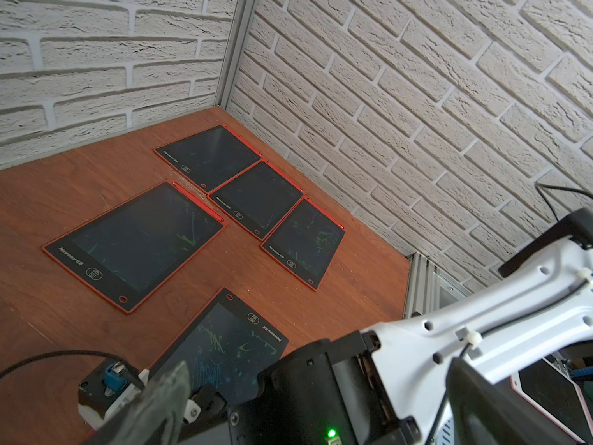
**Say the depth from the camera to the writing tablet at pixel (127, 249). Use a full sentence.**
The distance from the camera to the writing tablet at pixel (127, 249) comes out to 15.8 inches.

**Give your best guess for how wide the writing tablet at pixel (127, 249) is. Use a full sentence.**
The span of the writing tablet at pixel (127, 249) from edge to edge is 5.7 inches.

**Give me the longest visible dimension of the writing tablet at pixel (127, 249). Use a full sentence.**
The longest measurement of the writing tablet at pixel (127, 249) is around 8.4 inches.

